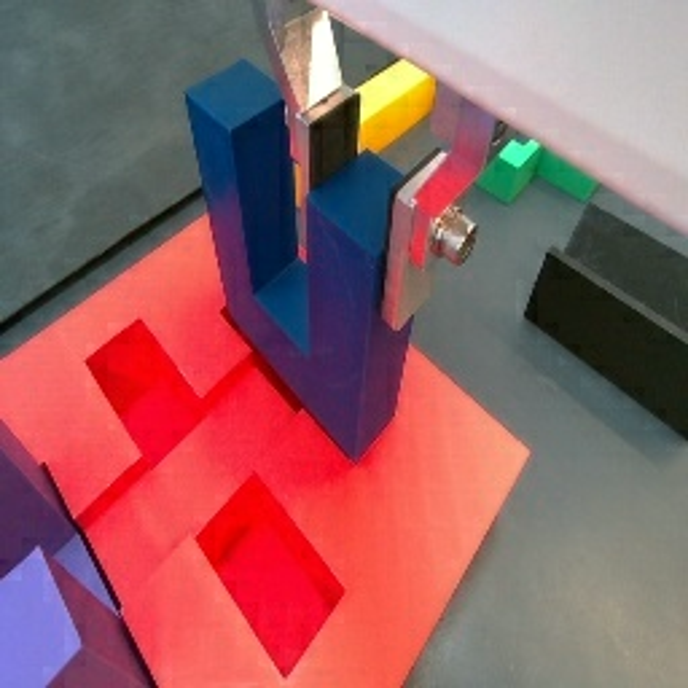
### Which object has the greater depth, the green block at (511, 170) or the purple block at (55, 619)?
the green block

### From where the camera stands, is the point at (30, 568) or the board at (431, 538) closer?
the point at (30, 568)

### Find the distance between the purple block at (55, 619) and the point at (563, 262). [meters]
0.297m

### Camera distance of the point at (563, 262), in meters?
0.278m

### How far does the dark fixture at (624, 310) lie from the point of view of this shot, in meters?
0.261m

